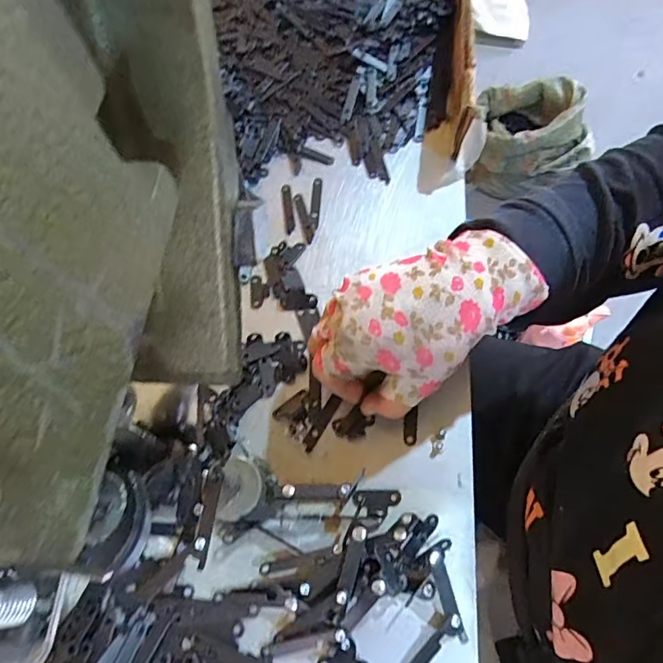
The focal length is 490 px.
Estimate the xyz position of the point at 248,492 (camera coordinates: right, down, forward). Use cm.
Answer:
(-5.2, 10.1, 30.6)

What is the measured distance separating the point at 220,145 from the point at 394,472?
23.7 centimetres

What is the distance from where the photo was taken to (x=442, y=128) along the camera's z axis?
0.444 metres

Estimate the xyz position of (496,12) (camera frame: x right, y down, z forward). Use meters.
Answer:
(0.600, -1.159, 1.764)

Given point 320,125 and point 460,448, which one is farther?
point 320,125

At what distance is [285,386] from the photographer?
0.350 meters

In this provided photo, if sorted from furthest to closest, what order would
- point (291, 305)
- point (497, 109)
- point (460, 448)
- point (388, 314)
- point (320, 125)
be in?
point (497, 109) > point (320, 125) > point (291, 305) > point (460, 448) > point (388, 314)

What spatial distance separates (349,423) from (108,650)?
0.194 m

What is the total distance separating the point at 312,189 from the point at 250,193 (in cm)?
5.4

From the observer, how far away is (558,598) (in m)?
0.305

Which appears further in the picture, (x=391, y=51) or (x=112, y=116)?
(x=391, y=51)

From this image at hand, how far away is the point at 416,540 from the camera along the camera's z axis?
0.289 meters

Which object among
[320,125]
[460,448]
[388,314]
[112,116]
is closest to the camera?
[112,116]

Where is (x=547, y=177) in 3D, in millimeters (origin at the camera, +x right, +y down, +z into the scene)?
(555, -395, 1250)

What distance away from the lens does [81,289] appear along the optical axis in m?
0.094

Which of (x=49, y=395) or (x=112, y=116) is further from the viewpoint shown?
(x=112, y=116)

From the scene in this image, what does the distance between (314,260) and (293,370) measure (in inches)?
3.83

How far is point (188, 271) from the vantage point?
0.168m

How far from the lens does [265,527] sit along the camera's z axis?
308mm

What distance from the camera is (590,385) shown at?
312 mm

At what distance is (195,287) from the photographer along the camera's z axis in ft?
0.561

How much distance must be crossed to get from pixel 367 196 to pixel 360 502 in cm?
25.2
